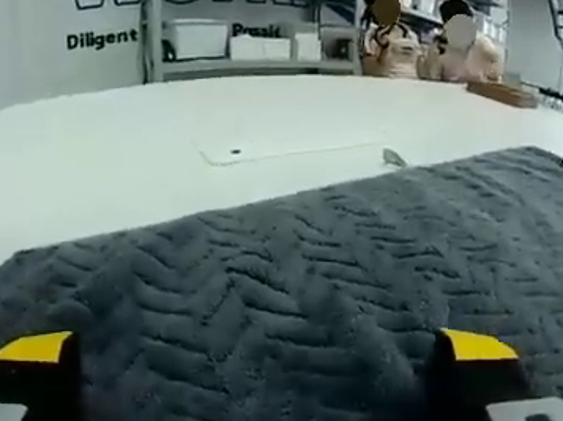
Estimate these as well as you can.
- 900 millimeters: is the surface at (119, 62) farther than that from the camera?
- yep
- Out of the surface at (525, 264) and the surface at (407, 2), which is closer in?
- Checking the surface at (525, 264) against the surface at (407, 2), the one with less depth is the surface at (525, 264).
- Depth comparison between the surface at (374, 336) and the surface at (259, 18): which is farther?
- From the camera's viewpoint, the farther of the surface at (374, 336) and the surface at (259, 18) is the surface at (259, 18).
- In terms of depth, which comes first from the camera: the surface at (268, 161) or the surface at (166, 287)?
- Of the surface at (268, 161) and the surface at (166, 287), the shallower in depth is the surface at (166, 287).
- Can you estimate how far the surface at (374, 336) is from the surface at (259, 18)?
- The 3D distance between the surface at (259, 18) and the surface at (374, 336) comes to 2838 millimeters.
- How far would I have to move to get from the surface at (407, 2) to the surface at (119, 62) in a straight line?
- Straight-line distance, the surface at (407, 2) to the surface at (119, 62): 2536 millimeters.
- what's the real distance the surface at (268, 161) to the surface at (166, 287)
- Measured point to point, the surface at (268, 161) and the surface at (166, 287) are 191 millimeters apart.
